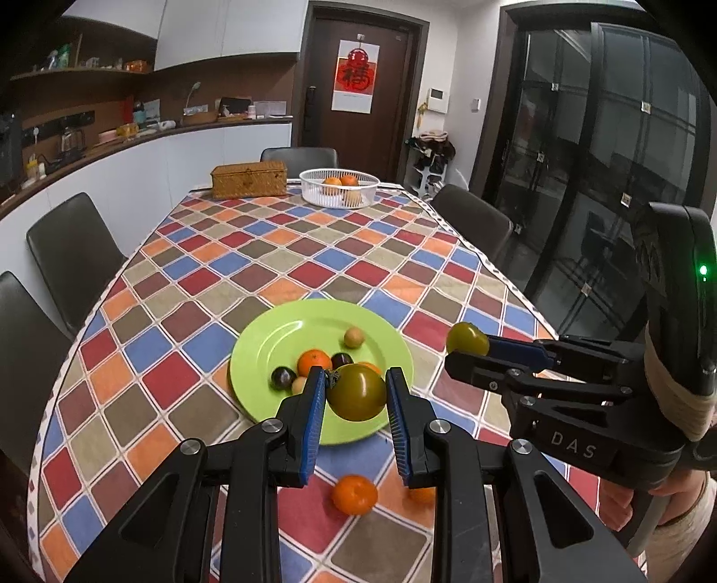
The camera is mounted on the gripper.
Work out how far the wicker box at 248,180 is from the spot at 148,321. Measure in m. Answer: Around 0.607 meters
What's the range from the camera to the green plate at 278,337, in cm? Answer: Around 35.3 centimeters
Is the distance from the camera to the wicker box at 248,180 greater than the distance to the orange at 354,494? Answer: Yes
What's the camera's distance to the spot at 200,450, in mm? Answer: Around 65 millimeters
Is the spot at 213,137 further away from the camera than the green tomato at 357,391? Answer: Yes
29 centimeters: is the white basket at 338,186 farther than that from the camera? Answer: Yes
